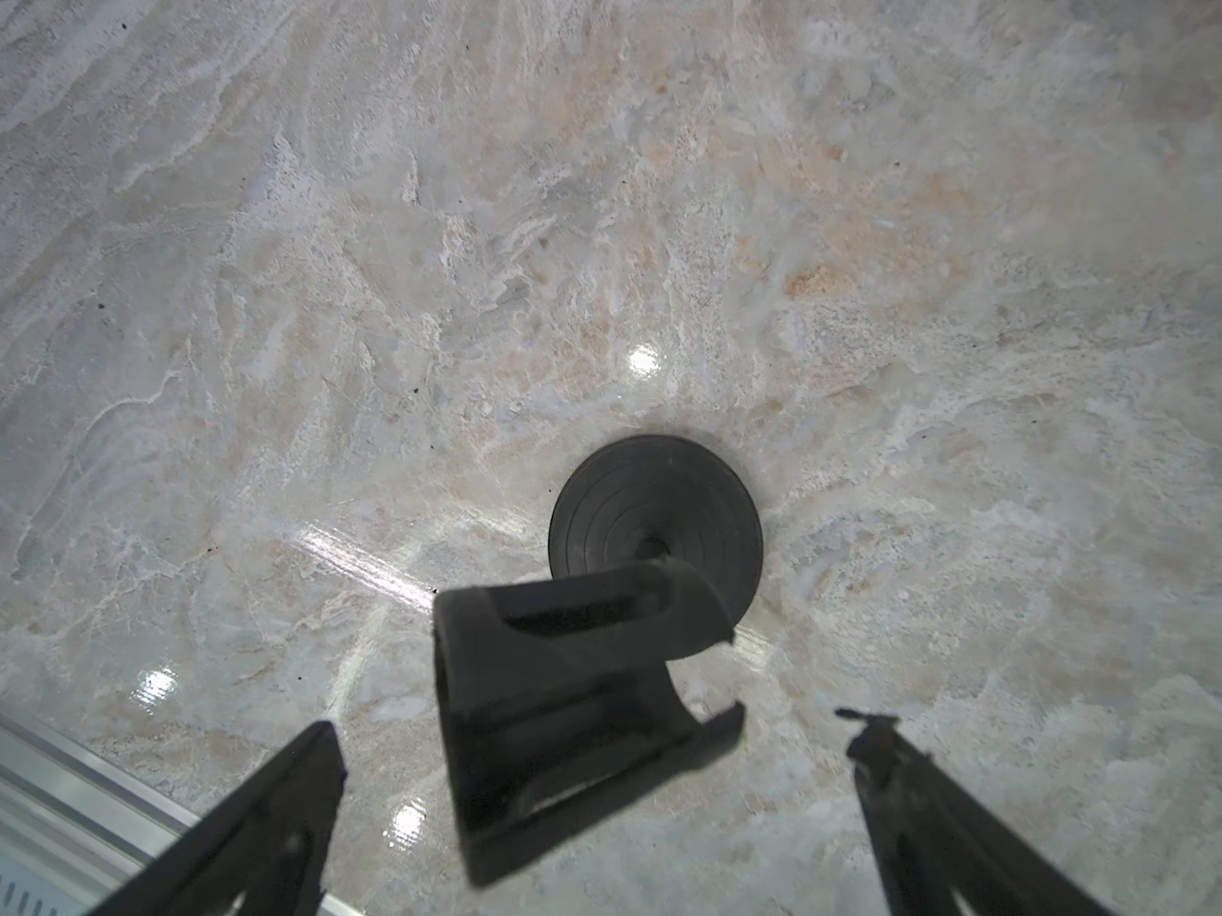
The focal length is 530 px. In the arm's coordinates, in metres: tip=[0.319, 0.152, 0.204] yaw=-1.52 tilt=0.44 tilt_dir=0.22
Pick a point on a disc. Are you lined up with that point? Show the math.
Disc: at (652, 498)
Spot straight below the gripper: (637, 538)
Gap right in the picture ≈ 0.007 m
Gap up in the picture ≈ 0.020 m
Picture right, in the arm's axes = (cos(yaw), sin(yaw)) = (cos(-1.52), sin(-1.52)) = (0.051, -0.999)
Picture up, in the arm's axes = (-sin(yaw), cos(yaw)) = (0.999, 0.051)
Move = gap right × picture right + gap up × picture up = 0.007 × (0.051, -0.999) + 0.020 × (0.999, 0.051) = (0.020, -0.006) m
Goal = tip + move = (0.319, 0.152) + (0.020, -0.006) = (0.339, 0.146) m
Distance to move = √(0.020² + (-0.006)²) = 0.021 m
Lined up (within 0.02 m)? 0.021 ≥ 0.02, so no
